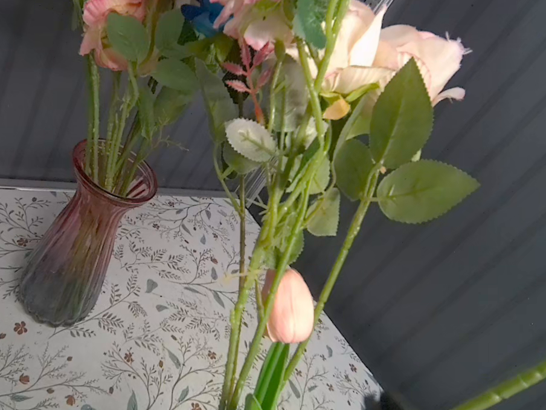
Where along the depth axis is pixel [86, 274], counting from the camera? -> It's 17.3 in away.
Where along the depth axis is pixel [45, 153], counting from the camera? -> It's 24.3 in away.
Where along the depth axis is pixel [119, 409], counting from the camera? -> It's 18.0 in away.
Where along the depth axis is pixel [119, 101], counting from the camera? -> It's 13.9 in away.
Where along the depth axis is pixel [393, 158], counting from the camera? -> It's 10.7 in away.
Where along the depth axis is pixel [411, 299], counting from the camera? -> It's 34.0 in away.
